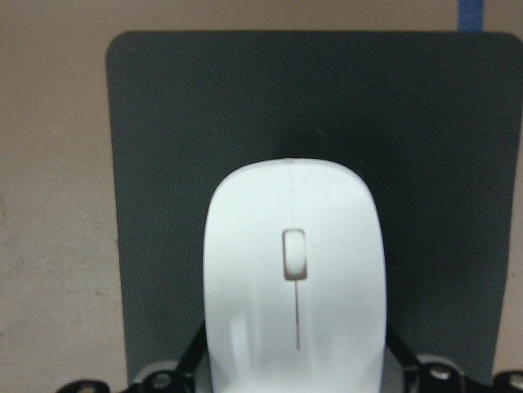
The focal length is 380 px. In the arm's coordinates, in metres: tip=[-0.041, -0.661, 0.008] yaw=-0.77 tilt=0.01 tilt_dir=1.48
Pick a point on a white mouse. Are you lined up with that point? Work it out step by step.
White mouse: at (294, 304)
Spot straight below the gripper: (291, 333)
Gap right in the image ≈ 0.000 m
Gap up in the image ≈ 0.025 m
Image right, in the arm's axes = (cos(yaw), sin(yaw)) = (cos(-0.77), sin(-0.77)) = (0.718, -0.696)
Image up, in the arm's axes = (-sin(yaw), cos(yaw)) = (0.696, 0.718)
Move = gap right × image right + gap up × image up = 0.000 × (0.718, -0.696) + 0.025 × (0.696, 0.718) = (0.017, 0.018) m
Target = tip + move = (-0.041, -0.661) + (0.017, 0.018) = (-0.024, -0.643) m
Distance to move = √(0.017² + 0.018²) = 0.025 m
Lined up (within 0.02 m)? 0.025 ≥ 0.02, so no
